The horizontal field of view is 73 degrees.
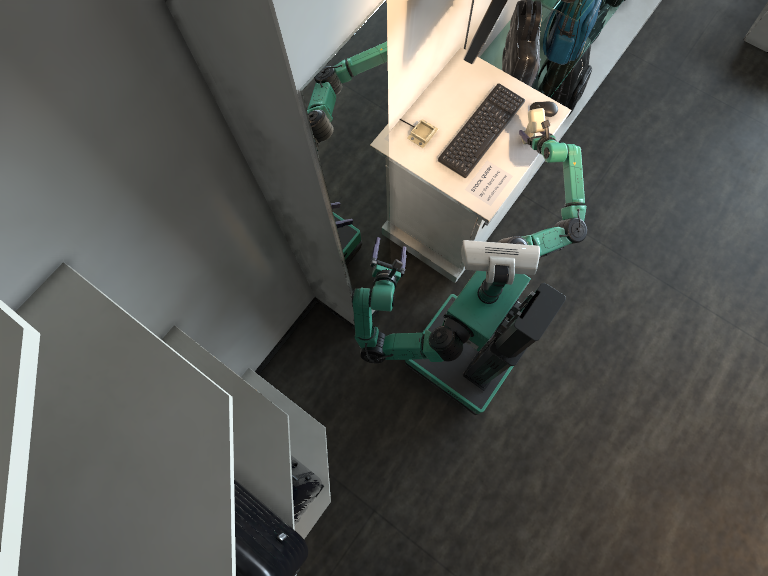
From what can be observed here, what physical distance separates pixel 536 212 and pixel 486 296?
150.0 centimetres

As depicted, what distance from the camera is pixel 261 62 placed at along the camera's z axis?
886 mm

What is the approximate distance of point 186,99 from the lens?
3.674ft

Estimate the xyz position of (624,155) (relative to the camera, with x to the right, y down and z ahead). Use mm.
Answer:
(1395, -769, 3008)

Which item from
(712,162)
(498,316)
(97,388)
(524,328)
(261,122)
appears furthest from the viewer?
(712,162)

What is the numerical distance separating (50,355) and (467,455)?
1.96 m

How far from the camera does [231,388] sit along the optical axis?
158.5cm

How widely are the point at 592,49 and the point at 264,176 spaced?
2.54 meters

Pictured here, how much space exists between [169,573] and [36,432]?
373mm

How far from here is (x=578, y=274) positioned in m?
2.80

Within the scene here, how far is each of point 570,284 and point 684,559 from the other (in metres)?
1.38

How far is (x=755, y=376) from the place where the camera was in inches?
103.14

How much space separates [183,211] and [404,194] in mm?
1221

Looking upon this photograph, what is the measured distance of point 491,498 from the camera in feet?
8.11

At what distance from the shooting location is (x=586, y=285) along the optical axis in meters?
2.78

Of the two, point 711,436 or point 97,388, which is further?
point 711,436

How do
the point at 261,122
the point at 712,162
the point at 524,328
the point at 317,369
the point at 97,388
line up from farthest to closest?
the point at 712,162 → the point at 317,369 → the point at 524,328 → the point at 261,122 → the point at 97,388

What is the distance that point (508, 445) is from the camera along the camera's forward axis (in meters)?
2.54

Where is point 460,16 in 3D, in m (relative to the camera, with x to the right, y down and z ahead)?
(0.296, -1.052, 2.009)

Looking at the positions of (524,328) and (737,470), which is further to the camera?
(737,470)

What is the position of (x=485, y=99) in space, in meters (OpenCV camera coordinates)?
(0.413, -0.766, 2.109)

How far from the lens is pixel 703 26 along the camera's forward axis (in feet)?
10.73

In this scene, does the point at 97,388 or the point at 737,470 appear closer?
the point at 97,388
